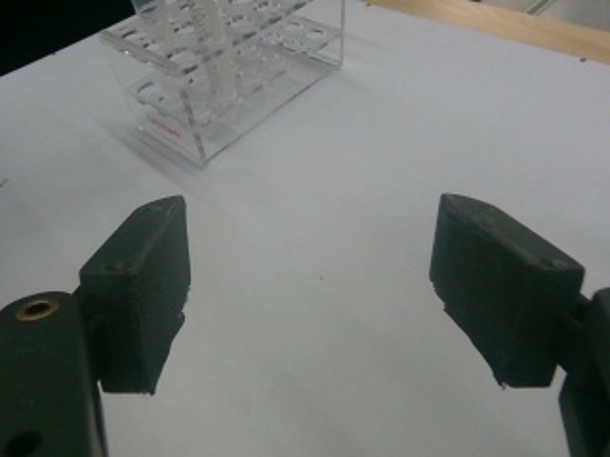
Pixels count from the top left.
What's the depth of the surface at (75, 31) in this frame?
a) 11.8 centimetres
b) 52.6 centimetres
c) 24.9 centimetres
b

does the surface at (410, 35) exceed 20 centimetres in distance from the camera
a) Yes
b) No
a

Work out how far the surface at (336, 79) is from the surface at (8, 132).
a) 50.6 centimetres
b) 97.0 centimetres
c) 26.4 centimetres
c

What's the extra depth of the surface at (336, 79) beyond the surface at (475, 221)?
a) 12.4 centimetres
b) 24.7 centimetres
b

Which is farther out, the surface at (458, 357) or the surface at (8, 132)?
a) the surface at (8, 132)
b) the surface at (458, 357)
a

